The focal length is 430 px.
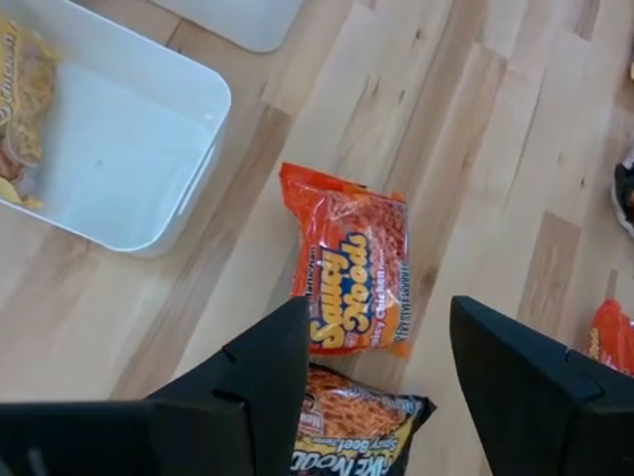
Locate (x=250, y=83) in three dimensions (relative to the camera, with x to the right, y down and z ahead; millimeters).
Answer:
(-60, -140, 395)

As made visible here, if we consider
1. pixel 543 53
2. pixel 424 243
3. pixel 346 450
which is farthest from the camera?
pixel 543 53

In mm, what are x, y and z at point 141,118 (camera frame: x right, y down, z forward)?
(-146, -100, 366)

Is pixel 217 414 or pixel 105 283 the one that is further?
pixel 105 283

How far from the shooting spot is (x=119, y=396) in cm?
32.1

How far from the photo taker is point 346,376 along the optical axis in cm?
33.8

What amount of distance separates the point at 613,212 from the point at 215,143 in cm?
41.1

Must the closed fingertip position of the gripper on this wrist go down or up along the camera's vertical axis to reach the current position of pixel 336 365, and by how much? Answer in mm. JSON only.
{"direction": "down", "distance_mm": 85}

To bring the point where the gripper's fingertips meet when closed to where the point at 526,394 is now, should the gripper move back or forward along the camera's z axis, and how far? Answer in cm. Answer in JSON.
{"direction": "back", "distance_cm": 4.0}

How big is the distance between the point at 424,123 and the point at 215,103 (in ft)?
0.670

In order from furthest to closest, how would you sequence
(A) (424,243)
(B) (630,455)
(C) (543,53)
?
(C) (543,53), (A) (424,243), (B) (630,455)

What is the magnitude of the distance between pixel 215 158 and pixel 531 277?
31.2 cm

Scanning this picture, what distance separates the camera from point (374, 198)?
13.74 inches

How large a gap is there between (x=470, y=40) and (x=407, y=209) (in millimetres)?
212

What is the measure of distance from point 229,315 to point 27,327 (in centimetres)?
14.3

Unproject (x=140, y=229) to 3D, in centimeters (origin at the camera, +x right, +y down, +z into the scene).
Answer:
(-14.0, -0.7, 34.7)

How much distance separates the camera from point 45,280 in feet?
1.079

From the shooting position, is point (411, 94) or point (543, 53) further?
point (543, 53)

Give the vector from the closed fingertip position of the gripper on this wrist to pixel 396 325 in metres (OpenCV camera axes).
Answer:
(0.047, 0.049, 0.224)

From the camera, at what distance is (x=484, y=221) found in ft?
1.337

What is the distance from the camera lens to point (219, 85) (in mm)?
307

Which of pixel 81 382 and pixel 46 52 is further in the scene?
pixel 46 52

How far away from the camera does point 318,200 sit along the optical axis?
322mm

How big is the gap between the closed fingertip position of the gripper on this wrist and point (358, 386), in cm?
23.8

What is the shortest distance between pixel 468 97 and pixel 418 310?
0.749ft

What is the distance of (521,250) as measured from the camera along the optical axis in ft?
1.337

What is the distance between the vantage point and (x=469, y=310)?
0.306 feet
